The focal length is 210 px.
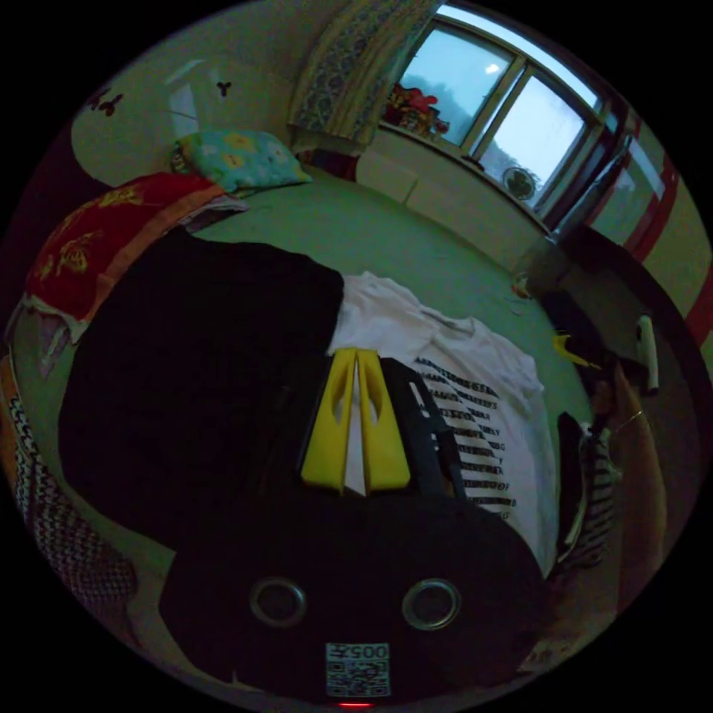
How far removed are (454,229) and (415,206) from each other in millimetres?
405

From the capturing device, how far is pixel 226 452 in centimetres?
22.3

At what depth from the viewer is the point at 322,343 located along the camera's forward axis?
363mm

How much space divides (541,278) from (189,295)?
2.40 metres

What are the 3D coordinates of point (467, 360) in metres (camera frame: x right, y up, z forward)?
(0.298, 0.011, 0.539)

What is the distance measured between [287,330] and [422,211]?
185.0 centimetres

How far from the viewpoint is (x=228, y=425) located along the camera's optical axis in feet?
0.77

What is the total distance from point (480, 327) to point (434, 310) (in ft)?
0.70

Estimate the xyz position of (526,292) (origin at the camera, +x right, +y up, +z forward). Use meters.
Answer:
(1.336, 0.580, 1.303)

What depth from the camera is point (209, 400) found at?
0.23 meters

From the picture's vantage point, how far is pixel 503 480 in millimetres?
361

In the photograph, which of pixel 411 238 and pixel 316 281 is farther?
pixel 411 238

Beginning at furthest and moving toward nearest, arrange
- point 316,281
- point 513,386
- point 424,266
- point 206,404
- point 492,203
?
point 492,203 → point 424,266 → point 513,386 → point 316,281 → point 206,404

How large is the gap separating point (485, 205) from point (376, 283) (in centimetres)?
177.4

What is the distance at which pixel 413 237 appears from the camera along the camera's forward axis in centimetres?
98.6

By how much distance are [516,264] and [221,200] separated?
2.35 metres

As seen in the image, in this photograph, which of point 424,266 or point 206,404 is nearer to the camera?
point 206,404

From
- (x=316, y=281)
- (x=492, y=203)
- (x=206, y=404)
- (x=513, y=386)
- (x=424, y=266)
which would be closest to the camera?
(x=206, y=404)

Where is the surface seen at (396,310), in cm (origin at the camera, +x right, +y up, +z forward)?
(9.1, 13.4, 50.5)

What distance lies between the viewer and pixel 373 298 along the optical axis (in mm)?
483

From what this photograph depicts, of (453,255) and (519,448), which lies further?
(453,255)

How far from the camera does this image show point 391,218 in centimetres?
105.8

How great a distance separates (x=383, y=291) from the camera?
1.657 ft
